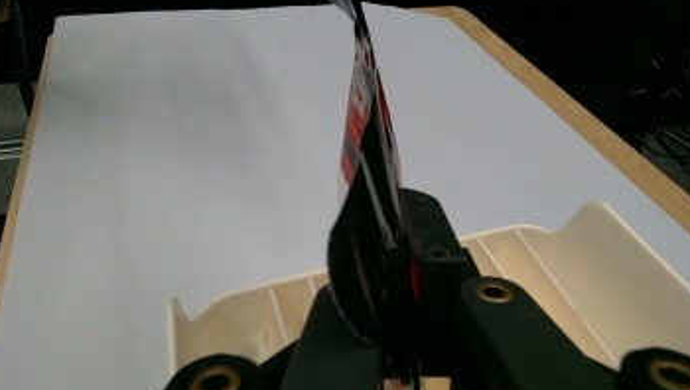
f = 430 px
* **the point at (71, 89) observed depth:** 16.4 in
* **larger camera distance the point at (592, 314) or the point at (247, 176):** The point at (247, 176)
* **the point at (416, 67) distance to camera:** 20.1 in
* **more distant: the point at (460, 292) or the point at (123, 306):** The point at (123, 306)
* **the point at (596, 324) observed depth:** 9.6 in
* **straight-line distance the point at (123, 306) to the point at (596, 324):** 11.3 in
